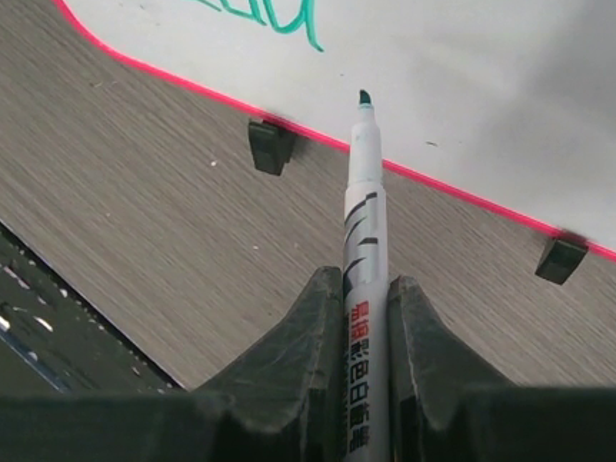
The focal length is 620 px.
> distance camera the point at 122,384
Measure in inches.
15.8 inches
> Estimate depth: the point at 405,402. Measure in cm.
8.0 centimetres
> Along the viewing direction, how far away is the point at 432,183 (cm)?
26.4 centimetres
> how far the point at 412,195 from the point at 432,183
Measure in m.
0.034 metres
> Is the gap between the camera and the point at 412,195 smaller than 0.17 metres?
No
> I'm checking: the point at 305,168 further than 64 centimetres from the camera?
No
